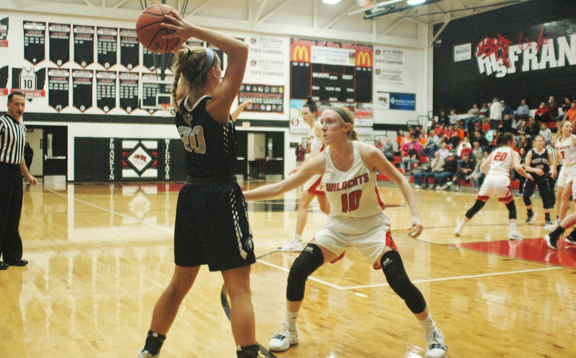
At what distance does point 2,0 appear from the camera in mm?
18203

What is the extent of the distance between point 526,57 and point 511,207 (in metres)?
14.9

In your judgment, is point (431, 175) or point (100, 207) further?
point (431, 175)

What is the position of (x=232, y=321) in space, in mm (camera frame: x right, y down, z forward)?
(-238, 613, 2316)

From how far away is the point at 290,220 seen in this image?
913cm

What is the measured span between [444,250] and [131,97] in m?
16.0

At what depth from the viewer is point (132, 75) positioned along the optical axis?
19.9 meters

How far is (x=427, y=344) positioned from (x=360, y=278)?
75.2 inches

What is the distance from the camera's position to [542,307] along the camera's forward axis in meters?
3.91

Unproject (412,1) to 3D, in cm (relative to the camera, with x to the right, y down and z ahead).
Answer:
(425, -608, 1841)

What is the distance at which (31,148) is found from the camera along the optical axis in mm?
19797

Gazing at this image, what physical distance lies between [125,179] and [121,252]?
1480 centimetres

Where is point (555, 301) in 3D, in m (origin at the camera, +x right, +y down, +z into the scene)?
(2.03, 0.93, 4.09)

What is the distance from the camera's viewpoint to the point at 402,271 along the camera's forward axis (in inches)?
116

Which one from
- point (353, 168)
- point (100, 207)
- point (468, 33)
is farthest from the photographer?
point (468, 33)

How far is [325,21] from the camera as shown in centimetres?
2252

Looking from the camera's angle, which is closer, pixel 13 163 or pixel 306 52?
pixel 13 163

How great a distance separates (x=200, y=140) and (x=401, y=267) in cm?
135

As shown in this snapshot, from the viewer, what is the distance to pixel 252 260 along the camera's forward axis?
237 centimetres

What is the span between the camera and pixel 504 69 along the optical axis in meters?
20.8

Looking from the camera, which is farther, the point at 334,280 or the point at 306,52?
the point at 306,52

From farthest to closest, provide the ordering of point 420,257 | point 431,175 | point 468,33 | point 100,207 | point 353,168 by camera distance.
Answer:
point 468,33 > point 431,175 > point 100,207 > point 420,257 > point 353,168

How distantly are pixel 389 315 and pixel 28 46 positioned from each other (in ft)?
61.0
